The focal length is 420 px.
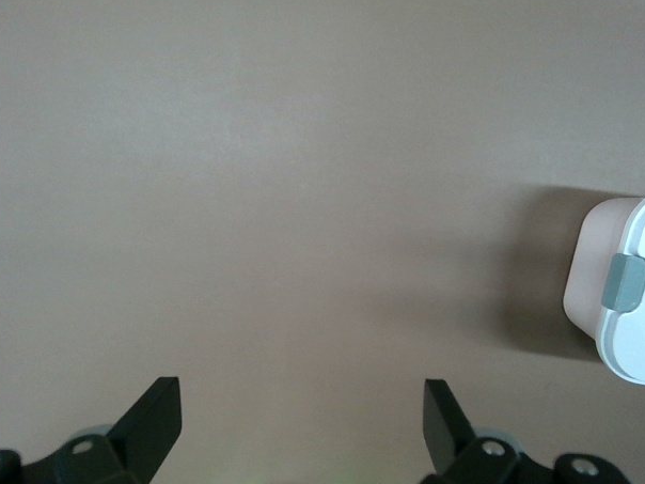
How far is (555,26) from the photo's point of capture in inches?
22.27

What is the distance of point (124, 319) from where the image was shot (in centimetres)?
65.6

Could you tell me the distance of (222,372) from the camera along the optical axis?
66.2 cm

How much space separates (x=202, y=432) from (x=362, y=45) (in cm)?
65.2

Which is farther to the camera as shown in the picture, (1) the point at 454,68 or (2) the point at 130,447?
(1) the point at 454,68

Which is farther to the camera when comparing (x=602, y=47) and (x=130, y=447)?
(x=602, y=47)

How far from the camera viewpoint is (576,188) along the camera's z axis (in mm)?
590

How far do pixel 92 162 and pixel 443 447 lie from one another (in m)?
0.651

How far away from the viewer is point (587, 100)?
575 millimetres

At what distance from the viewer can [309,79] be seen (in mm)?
592

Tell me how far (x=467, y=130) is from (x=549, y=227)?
0.186 meters

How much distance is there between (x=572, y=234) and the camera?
0.599 m

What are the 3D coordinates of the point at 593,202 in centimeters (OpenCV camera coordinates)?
(39.3, -5.7, 59.1)

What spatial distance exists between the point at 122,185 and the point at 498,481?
0.646m

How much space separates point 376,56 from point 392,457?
0.622 m

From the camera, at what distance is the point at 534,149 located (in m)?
0.588

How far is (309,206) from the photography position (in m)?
0.617

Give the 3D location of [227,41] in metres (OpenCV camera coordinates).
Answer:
(-0.133, -0.283, 0.588)

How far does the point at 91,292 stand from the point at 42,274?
0.082 meters

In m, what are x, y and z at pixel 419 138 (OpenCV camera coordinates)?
(0.139, -0.149, 0.596)
